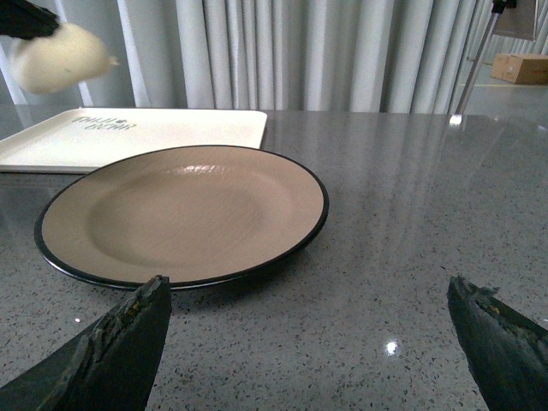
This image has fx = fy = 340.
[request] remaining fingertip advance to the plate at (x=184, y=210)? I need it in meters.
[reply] ~0.199 meters.
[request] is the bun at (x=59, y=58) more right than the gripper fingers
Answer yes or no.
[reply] No.
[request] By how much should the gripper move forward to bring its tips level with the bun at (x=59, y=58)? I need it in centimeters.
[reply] ~21.3 centimeters.
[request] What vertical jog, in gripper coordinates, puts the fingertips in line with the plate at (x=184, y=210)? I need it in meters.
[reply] Down: 0.090 meters.
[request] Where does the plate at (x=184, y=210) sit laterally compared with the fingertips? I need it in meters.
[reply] Left: 0.092 meters.
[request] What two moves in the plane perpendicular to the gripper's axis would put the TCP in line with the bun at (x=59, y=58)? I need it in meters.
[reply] Left: 0.177 meters, then up: 0.040 meters.
